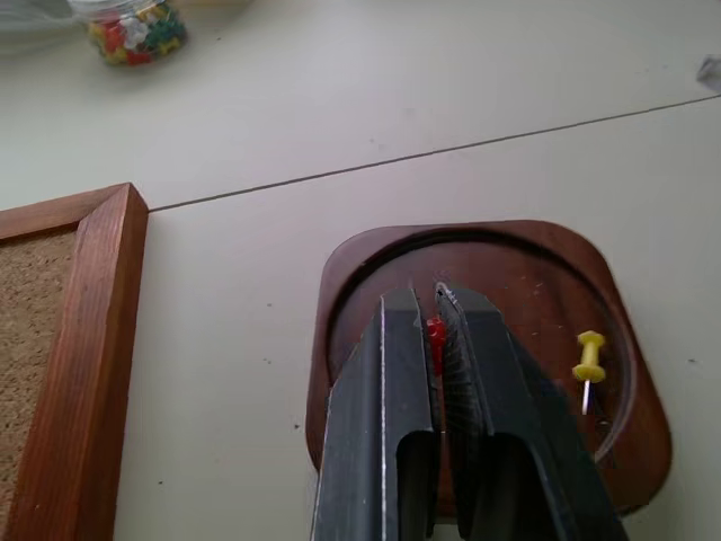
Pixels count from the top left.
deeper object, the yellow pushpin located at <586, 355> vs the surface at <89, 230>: surface at <89, 230>
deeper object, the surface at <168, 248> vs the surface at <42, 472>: surface at <168, 248>
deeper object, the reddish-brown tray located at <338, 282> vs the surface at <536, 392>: reddish-brown tray located at <338, 282>
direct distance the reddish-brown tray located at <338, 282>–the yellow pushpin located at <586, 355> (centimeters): 7.9
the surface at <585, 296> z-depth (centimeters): 13.9
